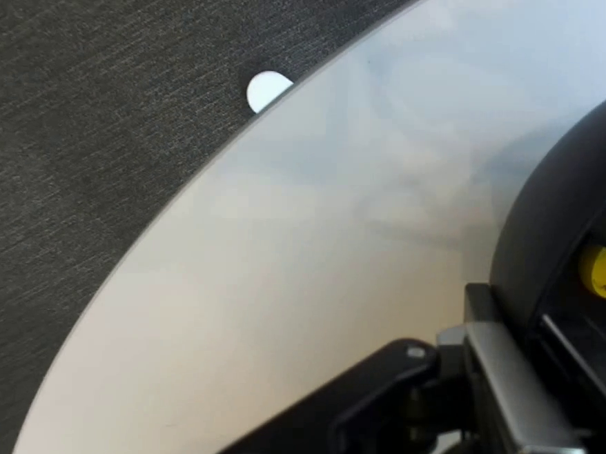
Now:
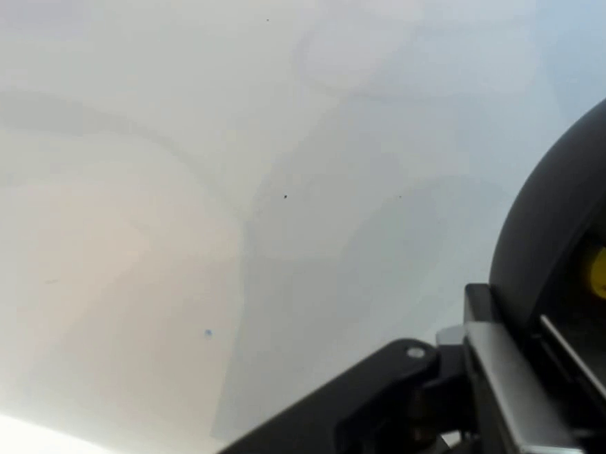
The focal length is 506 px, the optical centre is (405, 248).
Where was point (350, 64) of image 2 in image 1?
hidden
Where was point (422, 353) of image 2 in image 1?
on the gripper
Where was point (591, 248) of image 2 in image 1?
moved
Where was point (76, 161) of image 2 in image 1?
[246, 319]
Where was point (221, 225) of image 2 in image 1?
hidden
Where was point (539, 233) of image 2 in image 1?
on the gripper
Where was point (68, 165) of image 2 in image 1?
[236, 322]
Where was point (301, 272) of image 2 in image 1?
out of view
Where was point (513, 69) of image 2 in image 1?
out of view
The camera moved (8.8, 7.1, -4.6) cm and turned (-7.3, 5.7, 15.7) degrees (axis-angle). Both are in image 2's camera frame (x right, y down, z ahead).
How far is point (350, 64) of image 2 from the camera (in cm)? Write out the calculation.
In image 1: hidden, so can't triangulate
Depth by eye ~ 30.0 cm
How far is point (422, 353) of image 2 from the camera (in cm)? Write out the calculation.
In image 1: it moves with the camera, so can't triangulate
Depth by eye ~ 12.2 cm
